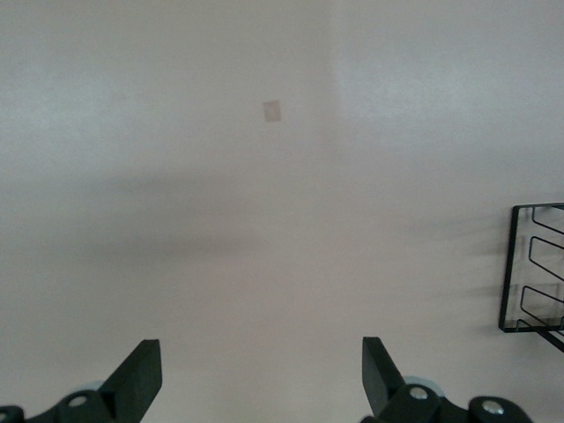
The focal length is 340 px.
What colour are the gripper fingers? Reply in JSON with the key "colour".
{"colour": "black"}

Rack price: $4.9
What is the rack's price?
The rack's price is $4.9.

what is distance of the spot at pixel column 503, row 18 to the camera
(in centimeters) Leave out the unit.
48.3

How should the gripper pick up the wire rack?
Close the fingers gently around a sturdy outer bar of the frame, and avoid snagging the thinner bent wires.

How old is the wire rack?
The photo can't show how old the wire rack is.

